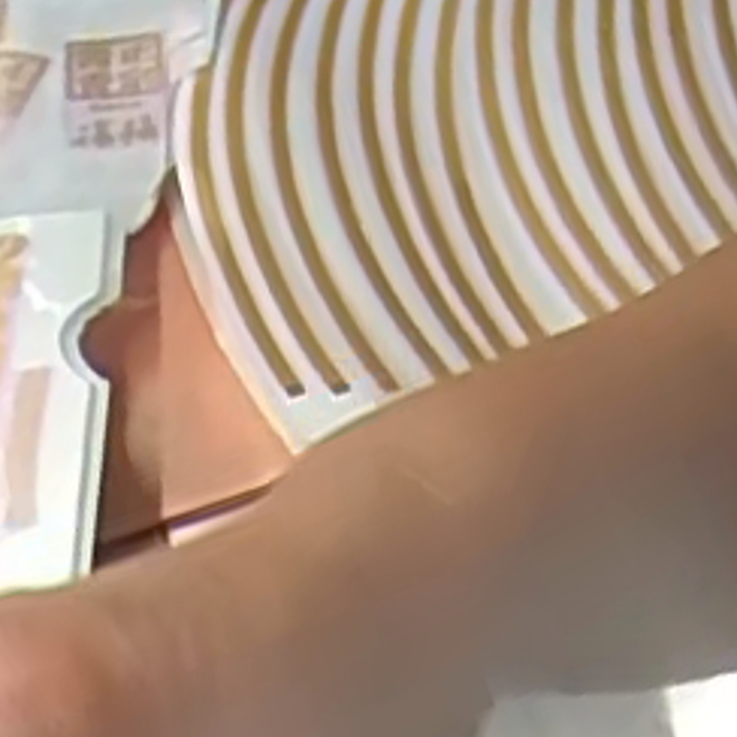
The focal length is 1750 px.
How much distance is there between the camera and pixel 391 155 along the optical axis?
52.6 cm

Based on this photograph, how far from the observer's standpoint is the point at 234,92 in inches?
21.09

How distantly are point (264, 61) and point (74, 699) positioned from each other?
376 mm

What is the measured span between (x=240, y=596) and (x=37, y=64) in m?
0.38

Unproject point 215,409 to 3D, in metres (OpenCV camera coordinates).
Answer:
(-0.042, 0.011, 0.481)

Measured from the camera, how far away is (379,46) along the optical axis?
55.8 centimetres

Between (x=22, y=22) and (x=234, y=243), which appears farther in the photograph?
(x=22, y=22)

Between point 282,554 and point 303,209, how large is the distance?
0.28 m

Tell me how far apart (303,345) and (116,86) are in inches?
5.84

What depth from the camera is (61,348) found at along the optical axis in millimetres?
469

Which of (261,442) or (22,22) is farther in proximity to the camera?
(22,22)

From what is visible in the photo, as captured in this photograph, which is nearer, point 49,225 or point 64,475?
point 64,475

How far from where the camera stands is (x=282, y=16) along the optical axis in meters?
0.57

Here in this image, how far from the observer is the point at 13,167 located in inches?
21.01

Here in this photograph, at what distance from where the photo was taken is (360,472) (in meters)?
0.26

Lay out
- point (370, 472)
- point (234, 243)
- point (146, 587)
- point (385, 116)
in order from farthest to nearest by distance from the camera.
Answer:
point (385, 116)
point (234, 243)
point (370, 472)
point (146, 587)

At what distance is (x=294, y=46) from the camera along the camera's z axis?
1.821 ft

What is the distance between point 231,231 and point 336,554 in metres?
0.27

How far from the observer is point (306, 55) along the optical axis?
21.71 inches

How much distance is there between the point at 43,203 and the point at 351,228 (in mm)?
95

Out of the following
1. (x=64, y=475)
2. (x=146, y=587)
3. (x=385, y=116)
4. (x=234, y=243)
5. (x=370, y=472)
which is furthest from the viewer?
(x=385, y=116)

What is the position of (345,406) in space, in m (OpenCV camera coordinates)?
(-0.006, 0.010, 0.449)

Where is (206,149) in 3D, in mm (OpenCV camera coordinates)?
(-48, -65, 513)
